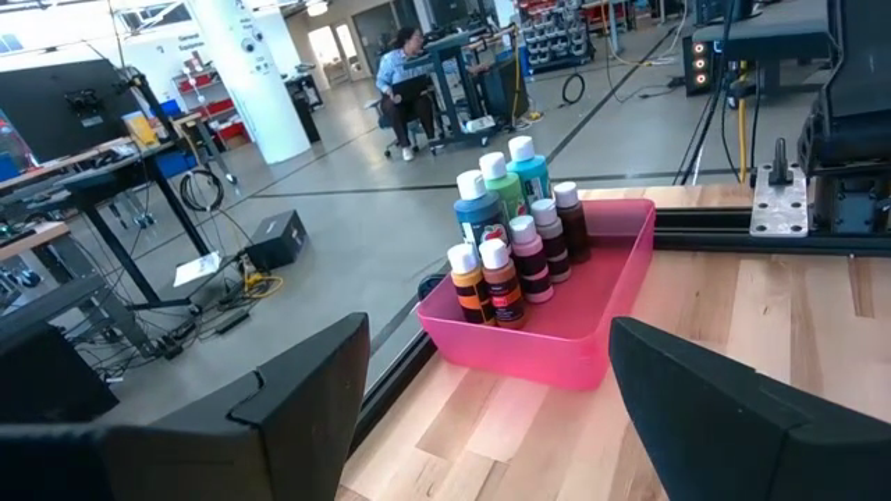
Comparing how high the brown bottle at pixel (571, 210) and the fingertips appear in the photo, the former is higher.
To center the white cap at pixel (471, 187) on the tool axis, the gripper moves 11 millimeters to the right and 38 millimeters down.
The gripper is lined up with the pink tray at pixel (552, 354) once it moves 75 millimeters to the right and 152 millimeters down.
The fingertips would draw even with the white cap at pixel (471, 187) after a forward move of 363 millimeters.
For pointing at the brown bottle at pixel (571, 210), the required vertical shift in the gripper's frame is down.
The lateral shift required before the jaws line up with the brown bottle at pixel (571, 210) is 130 millimeters to the right.
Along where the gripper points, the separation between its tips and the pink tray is 230 millimeters.
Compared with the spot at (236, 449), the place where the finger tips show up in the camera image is higher.
